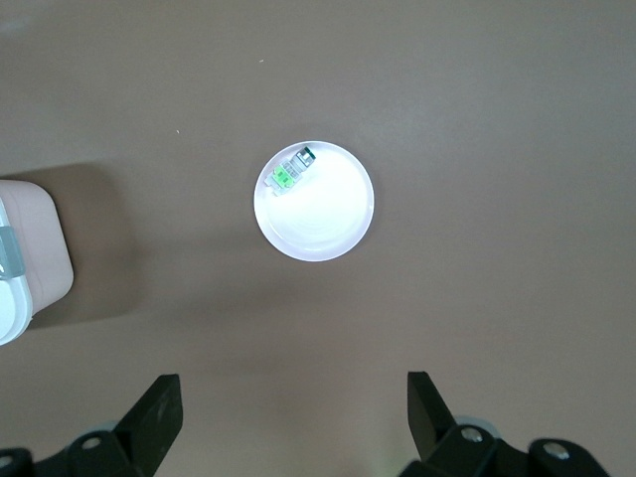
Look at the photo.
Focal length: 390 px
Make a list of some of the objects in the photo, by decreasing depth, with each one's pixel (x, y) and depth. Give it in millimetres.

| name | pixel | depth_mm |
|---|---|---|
| white plate | [329, 211] | 607 |
| white plastic container | [36, 269] | 533 |

